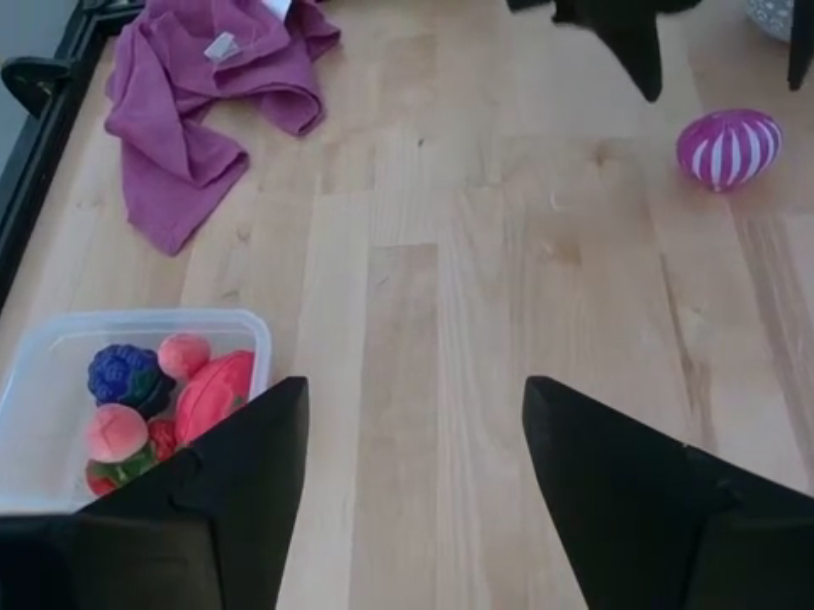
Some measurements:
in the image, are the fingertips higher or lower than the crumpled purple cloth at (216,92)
lower
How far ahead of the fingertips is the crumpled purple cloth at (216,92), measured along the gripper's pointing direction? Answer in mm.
410 mm
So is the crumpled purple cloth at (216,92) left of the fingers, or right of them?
left
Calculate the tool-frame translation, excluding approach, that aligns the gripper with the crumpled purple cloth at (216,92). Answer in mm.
left: 145 mm and up: 72 mm
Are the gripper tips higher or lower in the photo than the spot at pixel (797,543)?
higher
